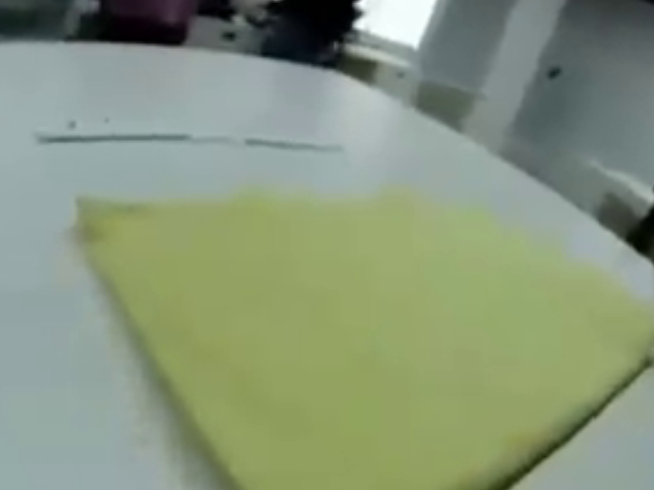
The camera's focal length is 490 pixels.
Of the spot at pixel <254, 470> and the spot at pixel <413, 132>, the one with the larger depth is the spot at pixel <413, 132>.
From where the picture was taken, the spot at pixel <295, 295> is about 221 mm away.
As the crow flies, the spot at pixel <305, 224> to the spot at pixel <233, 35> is 2320 mm.
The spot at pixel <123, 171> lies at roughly 304 mm from the camera.
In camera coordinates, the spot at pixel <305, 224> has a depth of 294 mm.
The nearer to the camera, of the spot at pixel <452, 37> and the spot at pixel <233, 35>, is the spot at pixel <233, 35>.
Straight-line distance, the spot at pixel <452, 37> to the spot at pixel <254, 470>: 4905 mm.
